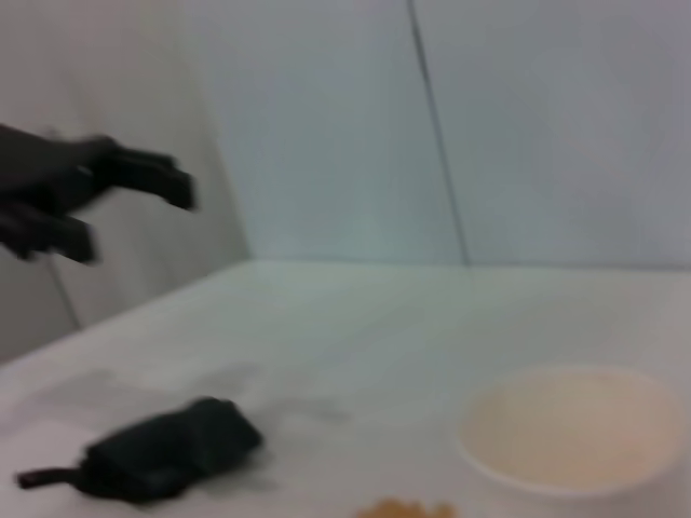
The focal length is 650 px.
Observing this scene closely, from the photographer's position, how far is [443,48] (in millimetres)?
589

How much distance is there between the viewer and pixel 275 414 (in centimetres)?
44.3

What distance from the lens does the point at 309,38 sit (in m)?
0.70

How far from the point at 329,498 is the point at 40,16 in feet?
4.84

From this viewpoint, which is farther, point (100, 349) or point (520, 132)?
point (100, 349)

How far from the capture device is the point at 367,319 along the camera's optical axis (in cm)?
58.4

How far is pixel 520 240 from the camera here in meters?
0.60

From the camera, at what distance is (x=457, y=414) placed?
384 millimetres

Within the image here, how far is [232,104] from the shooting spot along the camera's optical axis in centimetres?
84.8

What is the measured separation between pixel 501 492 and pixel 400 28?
44.9cm

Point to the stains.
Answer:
[404, 507]

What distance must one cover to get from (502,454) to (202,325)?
0.43 meters

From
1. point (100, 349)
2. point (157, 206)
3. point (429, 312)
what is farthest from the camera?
point (157, 206)

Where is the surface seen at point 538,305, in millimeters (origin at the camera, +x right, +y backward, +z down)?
(146, -516, 35)

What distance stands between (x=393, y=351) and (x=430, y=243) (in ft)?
0.70

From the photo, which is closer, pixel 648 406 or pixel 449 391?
pixel 648 406

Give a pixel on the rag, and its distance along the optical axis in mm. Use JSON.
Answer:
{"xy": [162, 449], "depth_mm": 382}

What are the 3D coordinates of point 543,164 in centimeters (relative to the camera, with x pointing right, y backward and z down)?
(16.3, -56.0, -8.3)

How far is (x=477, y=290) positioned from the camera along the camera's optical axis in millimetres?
584
